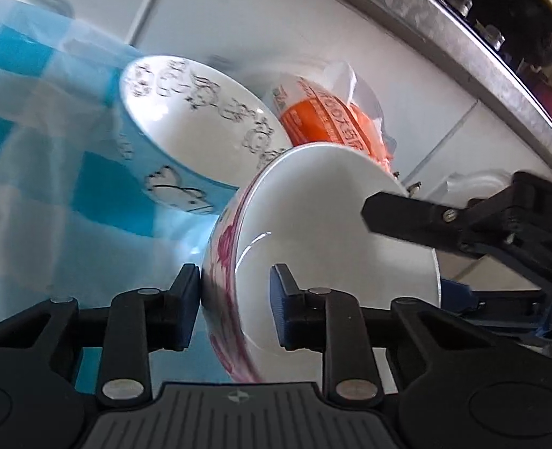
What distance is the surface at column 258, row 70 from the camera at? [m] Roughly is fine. 0.35
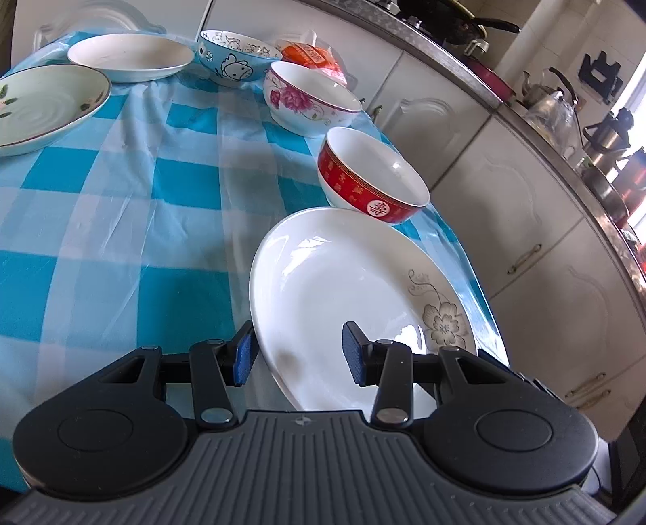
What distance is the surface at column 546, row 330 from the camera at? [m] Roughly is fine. 0.58
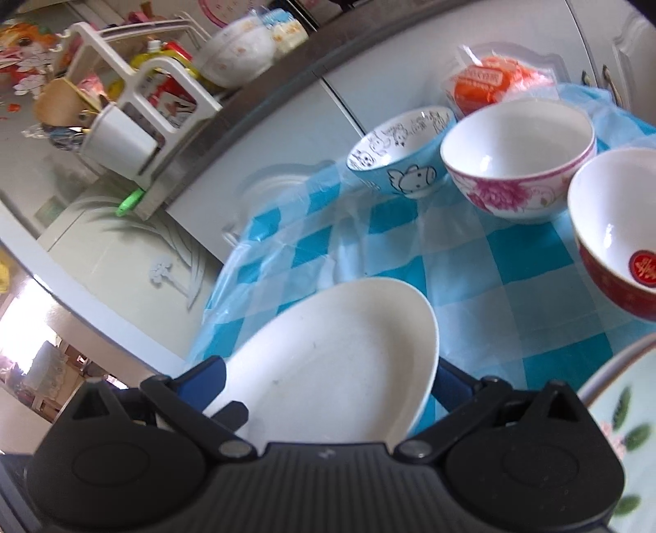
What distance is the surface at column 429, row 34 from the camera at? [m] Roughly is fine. 0.27
